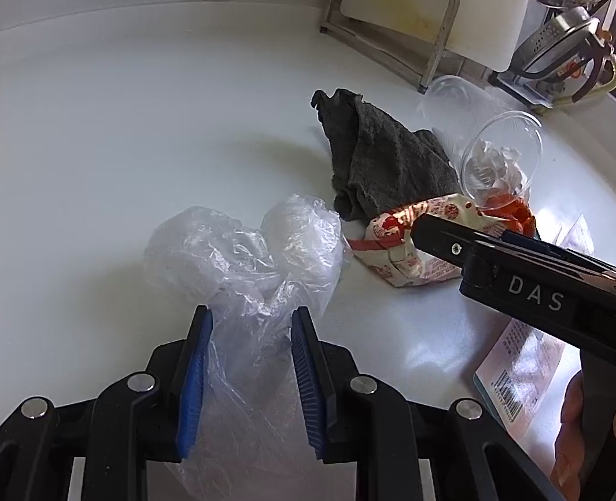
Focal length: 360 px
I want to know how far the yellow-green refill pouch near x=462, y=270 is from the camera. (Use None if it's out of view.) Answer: None
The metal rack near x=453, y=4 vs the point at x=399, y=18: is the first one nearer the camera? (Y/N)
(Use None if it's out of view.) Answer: Y
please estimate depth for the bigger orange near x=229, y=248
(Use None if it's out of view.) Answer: None
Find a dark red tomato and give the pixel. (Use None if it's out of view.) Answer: None
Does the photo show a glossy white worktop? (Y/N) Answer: Y
